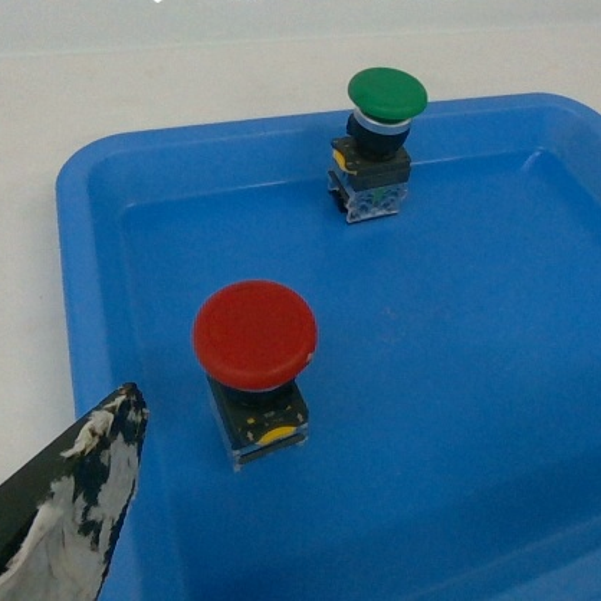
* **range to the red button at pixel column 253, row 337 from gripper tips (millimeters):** 83
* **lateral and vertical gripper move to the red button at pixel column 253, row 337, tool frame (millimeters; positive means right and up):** -34, -36
